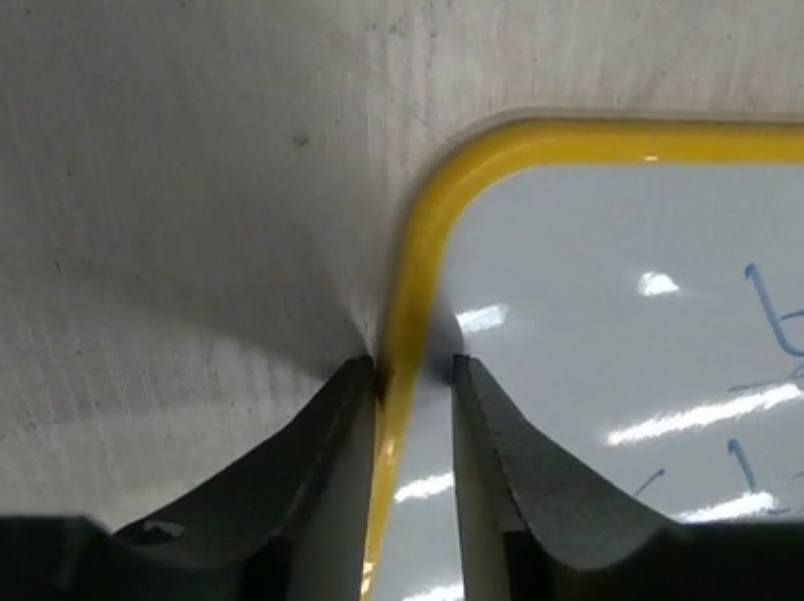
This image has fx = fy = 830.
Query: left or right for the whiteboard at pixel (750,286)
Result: I'd say right.
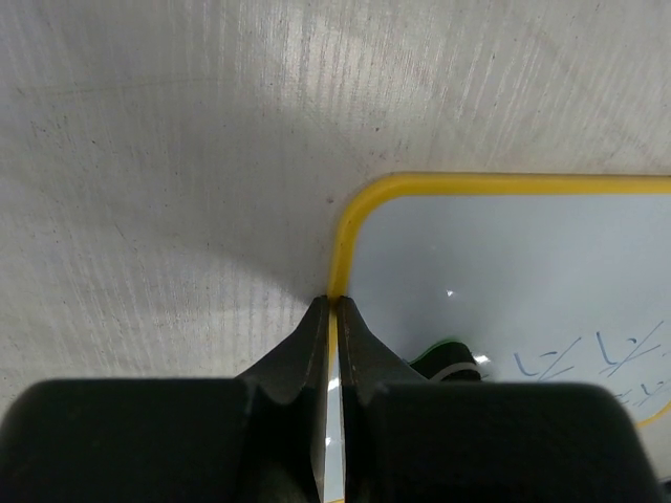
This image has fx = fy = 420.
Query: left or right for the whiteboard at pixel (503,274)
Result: I'd say right.
